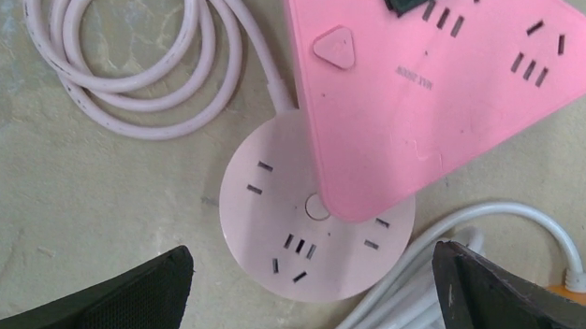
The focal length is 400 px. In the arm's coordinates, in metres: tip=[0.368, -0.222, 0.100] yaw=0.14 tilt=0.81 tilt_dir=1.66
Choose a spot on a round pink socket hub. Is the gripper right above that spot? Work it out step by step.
Round pink socket hub: at (315, 257)
Going straight down, the gripper lands at: (317, 227)
Gap right in the picture ≈ 0.000 m
Gap up in the picture ≈ -0.016 m
Picture right, in the arm's axes = (cos(yaw), sin(yaw)) = (cos(0.14), sin(0.14)) = (0.990, 0.140)
Picture up, in the arm's axes = (-sin(yaw), cos(yaw)) = (-0.140, 0.990)
Move = gap right × picture right + gap up × picture up = 0.000 × (0.990, 0.140) + (-0.016) × (-0.140, 0.990) = (0.002, -0.016) m
Target = tip + move = (0.368, -0.222) + (0.002, -0.016) = (0.370, -0.238) m
Distance to move = √(0.002² + (-0.016)²) = 0.016 m
Lined up (within 0.02 m)? 0.016 < 0.02, so yes
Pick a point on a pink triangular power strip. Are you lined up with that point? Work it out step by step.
Pink triangular power strip: at (461, 70)
Going straight down, the gripper lands at: (317, 227)
Gap right in the picture ≈ 0.054 m
Gap up in the picture ≈ 0.067 m
Picture right, in the arm's axes = (cos(yaw), sin(yaw)) = (cos(0.14), sin(0.14)) = (0.990, 0.140)
Picture up, in the arm's axes = (-sin(yaw), cos(yaw)) = (-0.140, 0.990)
Move = gap right × picture right + gap up × picture up = 0.054 × (0.990, 0.140) + 0.067 × (-0.140, 0.990) = (0.044, 0.074) m
Target = tip + move = (0.368, -0.222) + (0.044, 0.074) = (0.412, -0.148) m
Distance to move = √(0.044² + 0.074²) = 0.086 m
Lined up (within 0.02 m)? 0.086 ≥ 0.02, so no
